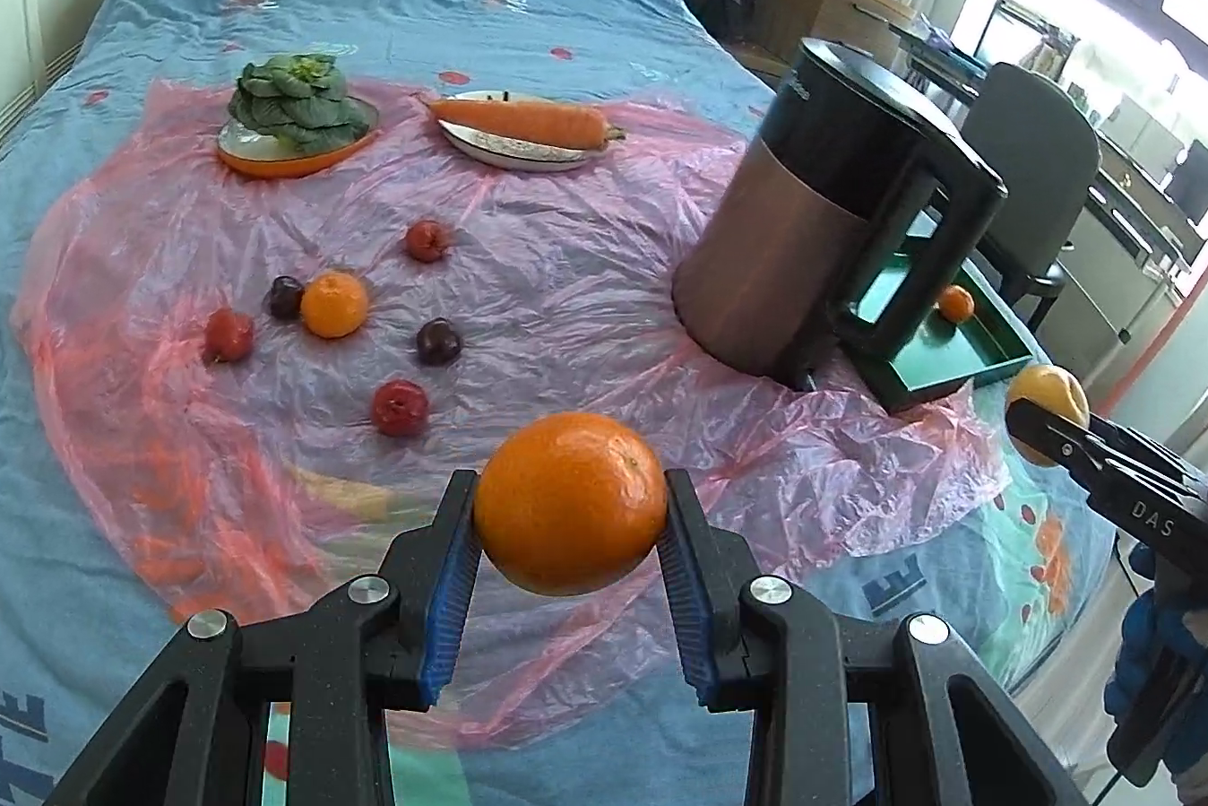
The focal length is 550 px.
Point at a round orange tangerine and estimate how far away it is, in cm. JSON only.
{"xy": [569, 502], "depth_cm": 9.6}
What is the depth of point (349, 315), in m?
0.339
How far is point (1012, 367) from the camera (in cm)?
47.1
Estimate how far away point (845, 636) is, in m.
0.066
